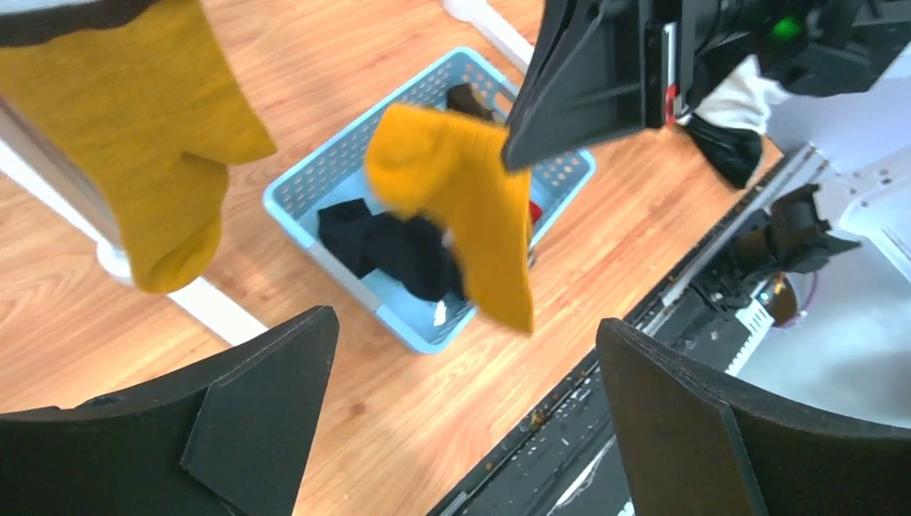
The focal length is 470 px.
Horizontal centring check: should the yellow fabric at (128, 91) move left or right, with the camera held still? Right.
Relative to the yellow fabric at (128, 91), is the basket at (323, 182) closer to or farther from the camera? Farther.
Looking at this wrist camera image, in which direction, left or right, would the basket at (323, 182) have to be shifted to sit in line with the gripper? Right.
